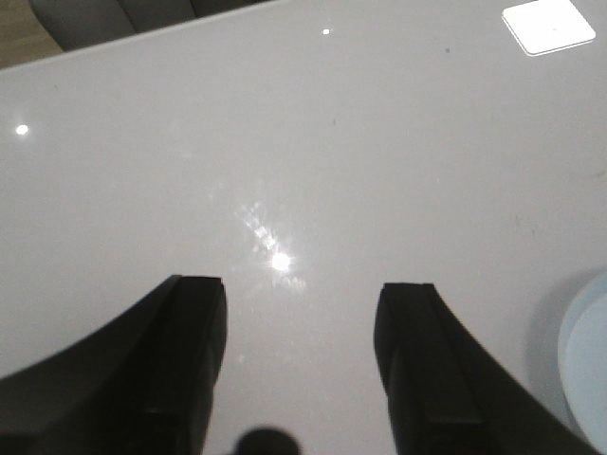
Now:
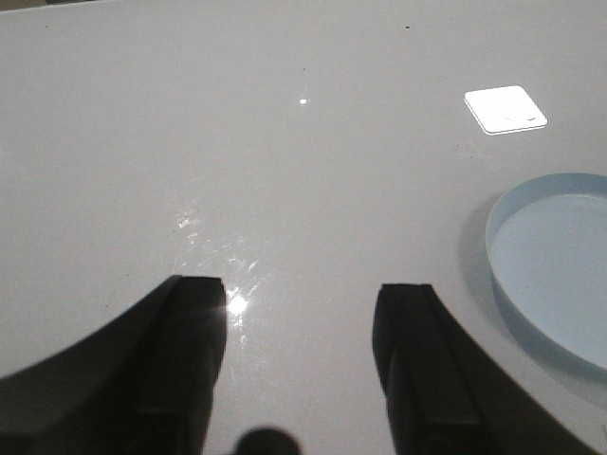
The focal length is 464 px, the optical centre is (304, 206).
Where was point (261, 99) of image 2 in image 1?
[290, 163]
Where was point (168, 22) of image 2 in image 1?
[179, 62]
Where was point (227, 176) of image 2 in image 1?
[264, 274]
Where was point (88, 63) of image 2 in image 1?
[103, 128]
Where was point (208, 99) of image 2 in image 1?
[233, 167]
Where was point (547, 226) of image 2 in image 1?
out of view
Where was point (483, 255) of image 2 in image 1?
[556, 369]
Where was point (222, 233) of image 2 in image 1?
[267, 352]
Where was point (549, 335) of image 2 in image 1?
out of view
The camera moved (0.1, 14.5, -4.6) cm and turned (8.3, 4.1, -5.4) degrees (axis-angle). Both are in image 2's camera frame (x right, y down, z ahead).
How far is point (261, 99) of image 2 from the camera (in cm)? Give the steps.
Match in image 1: (290, 163)
Lens distortion: small
Corrected for the turn = (290, 163) rotated by (-8.3, -4.1, 5.4) degrees = (258, 228)
Parallax in y = 228 − 99 = 129 px
Pixels from centre = 228 − 206 = 22 px
Depth = (focal length × move down − pixels from centre × move ahead) ÷ parallax = (464 × 14.5 − 22 × (-4.6)) ÷ 129 = (6728 − (-101.2)) ÷ 129 = 6829.2 ÷ 129 = 52.9 cm
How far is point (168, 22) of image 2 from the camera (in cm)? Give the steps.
Match in image 1: (179, 62)
Lens distortion: small
Corrected for the turn = (179, 62) rotated by (-8.3, -4.1, 5.4) degrees = (159, 118)
Parallax in y = 118 − 22 = 96 px
Pixels from centre = 118 − 206 = -88 px
Depth = (focal length × move down − pixels from centre × move ahead) ÷ parallax = (464 × 14.5 − (-88) × (-4.6)) ÷ 96 = (6728 − 404.8) ÷ 96 = 6323.2 ÷ 96 = 65.9 cm
